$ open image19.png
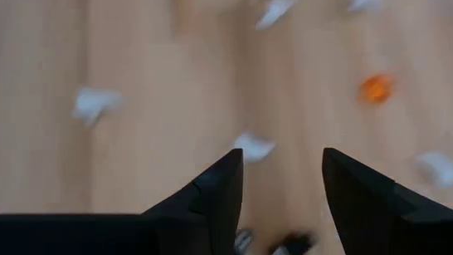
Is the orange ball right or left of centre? Right.
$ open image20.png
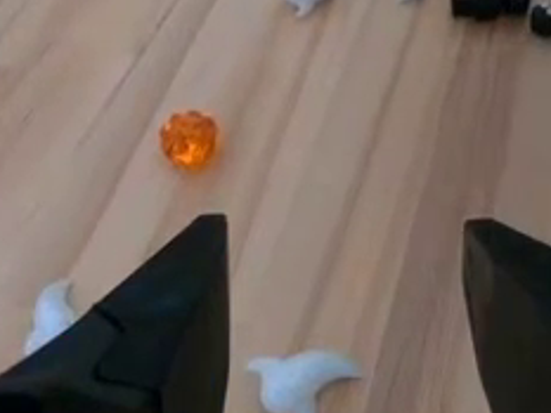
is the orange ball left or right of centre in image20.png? Left.
